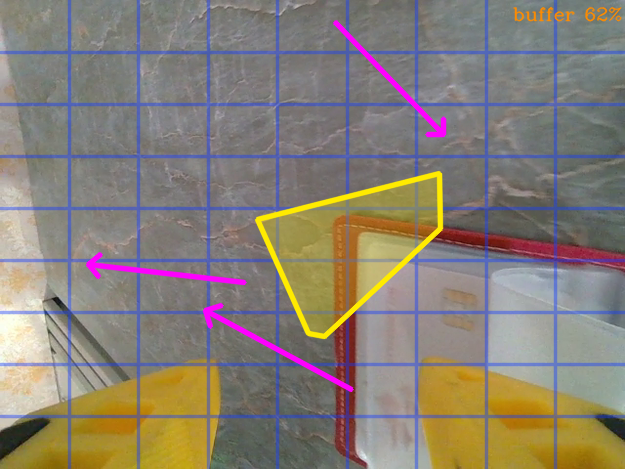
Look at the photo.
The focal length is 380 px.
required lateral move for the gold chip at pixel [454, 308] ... right
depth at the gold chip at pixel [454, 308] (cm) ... 11.9
